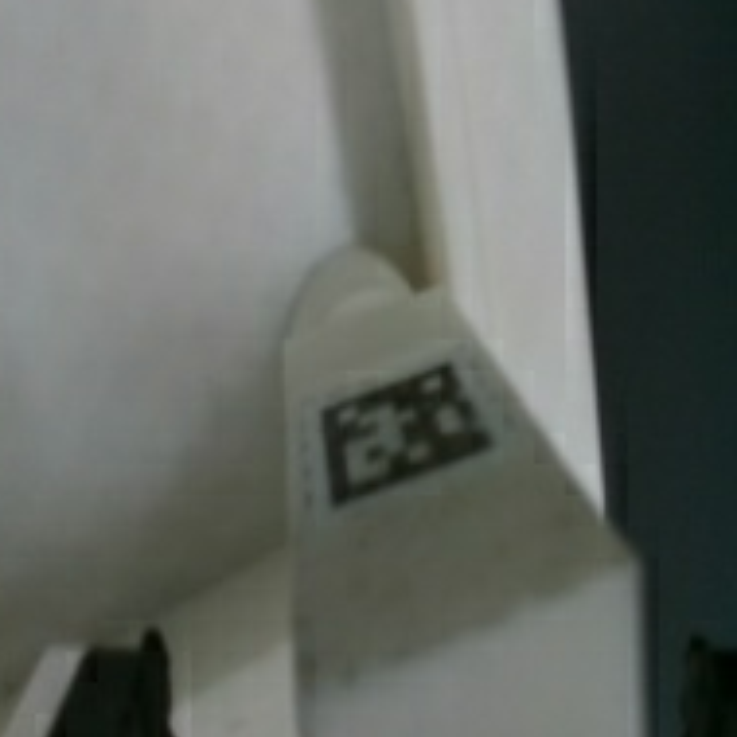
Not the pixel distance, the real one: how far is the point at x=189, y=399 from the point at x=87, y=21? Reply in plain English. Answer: ~0.047 m
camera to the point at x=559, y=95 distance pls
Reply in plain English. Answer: About 0.113 m.
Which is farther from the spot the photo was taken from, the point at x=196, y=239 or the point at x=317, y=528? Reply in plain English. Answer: It would be the point at x=196, y=239.
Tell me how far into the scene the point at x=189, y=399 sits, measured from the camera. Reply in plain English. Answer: Maybe 0.136 m.
